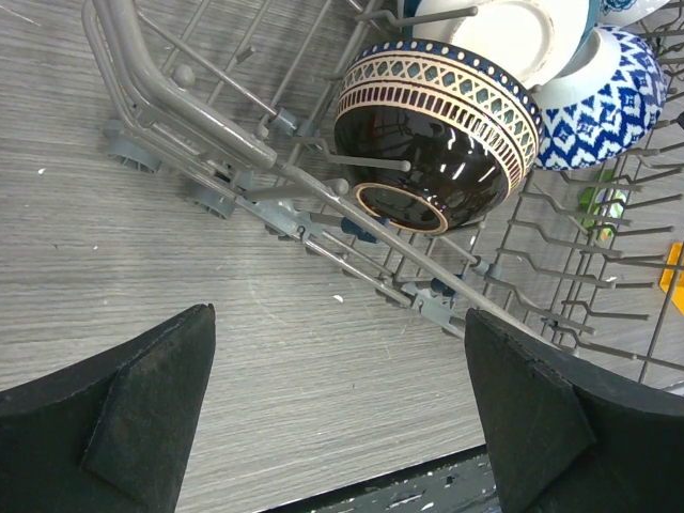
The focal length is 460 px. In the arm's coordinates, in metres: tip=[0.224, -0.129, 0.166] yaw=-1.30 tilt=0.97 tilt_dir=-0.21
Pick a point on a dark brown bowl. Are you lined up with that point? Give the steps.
Dark brown bowl: at (432, 134)
Spot straight below the gripper: (199, 277)
Offset right in the image ~ 0.066 m
Offset up in the image ~ 0.070 m
Image right, in the arm's axes = (cos(yaw), sin(yaw)) = (cos(-1.30), sin(-1.30)) = (0.267, -0.964)
Image up, in the arm's axes = (-sin(yaw), cos(yaw)) = (0.964, 0.267)
Move = offset right * image right + offset up * image up = 0.066 * (0.267, -0.964) + 0.070 * (0.964, 0.267) = (0.085, -0.045) m
Goal = tip + move = (0.224, -0.129) + (0.085, -0.045) = (0.309, -0.174) m
Length of the move = sqrt(0.085**2 + (-0.045)**2) = 0.096 m
Lined up (within 0.02 m)? 0.096 >= 0.02, so no
